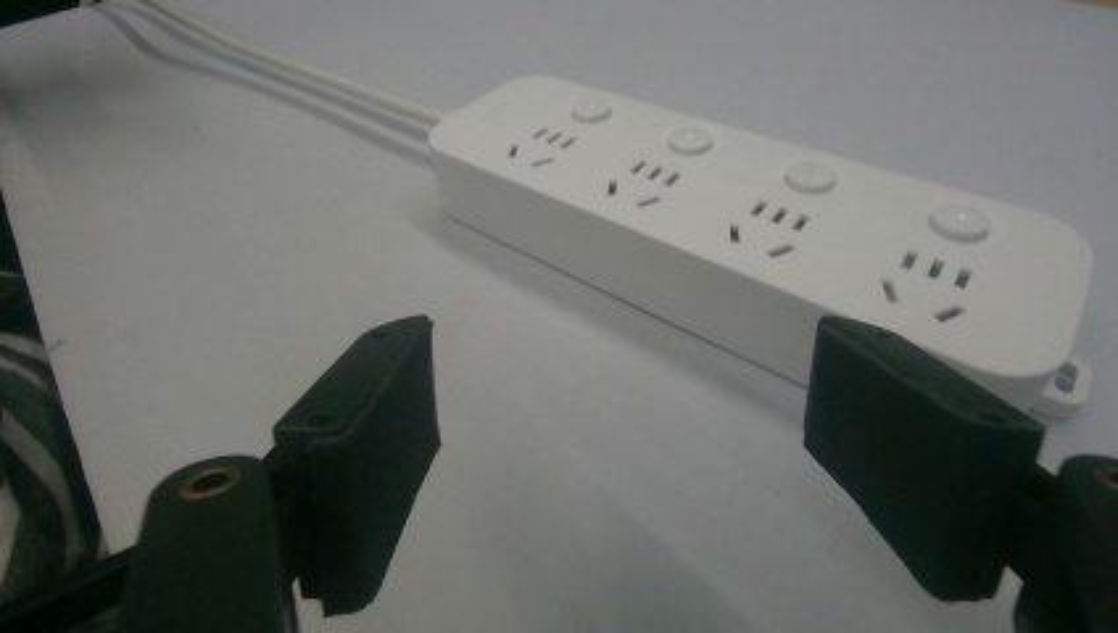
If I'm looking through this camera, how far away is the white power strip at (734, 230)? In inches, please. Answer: 6.3 inches
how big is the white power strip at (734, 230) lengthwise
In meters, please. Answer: 0.184 meters
